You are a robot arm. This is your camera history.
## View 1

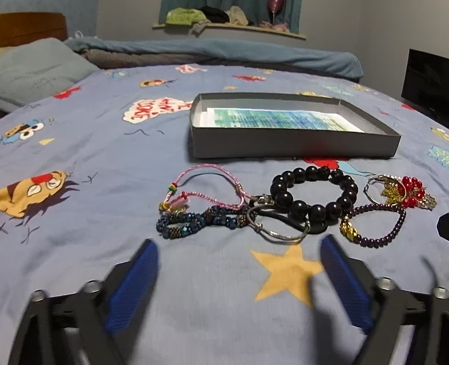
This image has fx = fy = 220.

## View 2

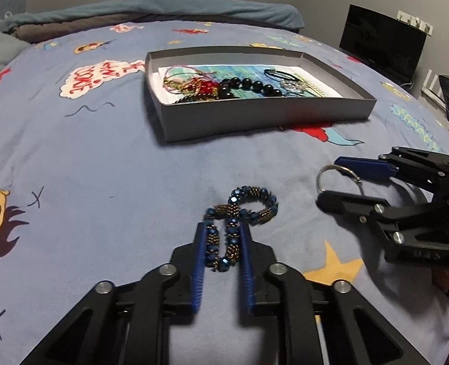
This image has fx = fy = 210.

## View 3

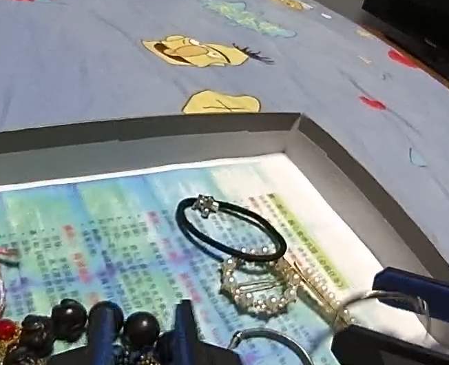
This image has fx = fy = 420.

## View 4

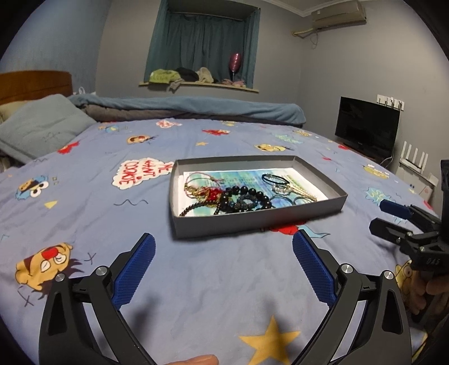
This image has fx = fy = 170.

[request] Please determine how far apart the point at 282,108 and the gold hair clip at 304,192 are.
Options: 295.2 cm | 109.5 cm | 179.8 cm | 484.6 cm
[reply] 109.5 cm
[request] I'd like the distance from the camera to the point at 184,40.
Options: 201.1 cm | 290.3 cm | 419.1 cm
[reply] 201.1 cm
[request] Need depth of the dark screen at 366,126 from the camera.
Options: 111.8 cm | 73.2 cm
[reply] 111.8 cm
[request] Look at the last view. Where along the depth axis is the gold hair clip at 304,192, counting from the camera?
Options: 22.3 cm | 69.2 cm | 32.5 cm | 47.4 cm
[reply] 32.5 cm
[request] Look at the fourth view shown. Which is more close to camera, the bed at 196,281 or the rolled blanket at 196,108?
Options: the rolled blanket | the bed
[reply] the bed
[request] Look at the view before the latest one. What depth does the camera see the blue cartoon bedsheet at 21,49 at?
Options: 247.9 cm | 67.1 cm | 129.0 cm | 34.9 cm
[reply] 34.9 cm
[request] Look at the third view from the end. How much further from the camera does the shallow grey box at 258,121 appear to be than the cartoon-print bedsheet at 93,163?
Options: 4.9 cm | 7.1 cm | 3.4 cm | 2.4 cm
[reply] 4.9 cm
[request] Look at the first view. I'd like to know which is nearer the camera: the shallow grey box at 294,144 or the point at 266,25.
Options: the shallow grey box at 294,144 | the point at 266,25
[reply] the shallow grey box at 294,144
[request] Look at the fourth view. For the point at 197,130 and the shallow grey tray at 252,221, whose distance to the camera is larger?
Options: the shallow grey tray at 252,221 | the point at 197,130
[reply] the point at 197,130
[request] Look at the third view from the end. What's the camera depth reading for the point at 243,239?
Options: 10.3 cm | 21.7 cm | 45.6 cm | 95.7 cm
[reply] 10.3 cm
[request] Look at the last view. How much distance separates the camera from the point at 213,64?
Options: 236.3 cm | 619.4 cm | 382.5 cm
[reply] 236.3 cm
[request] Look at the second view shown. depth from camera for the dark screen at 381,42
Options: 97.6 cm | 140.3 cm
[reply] 97.6 cm
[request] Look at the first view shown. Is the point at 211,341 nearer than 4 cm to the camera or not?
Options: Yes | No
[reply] No
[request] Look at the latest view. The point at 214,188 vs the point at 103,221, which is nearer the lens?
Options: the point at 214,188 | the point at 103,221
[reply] the point at 103,221
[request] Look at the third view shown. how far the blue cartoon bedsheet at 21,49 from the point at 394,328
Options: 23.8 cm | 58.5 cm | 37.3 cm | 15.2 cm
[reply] 37.3 cm
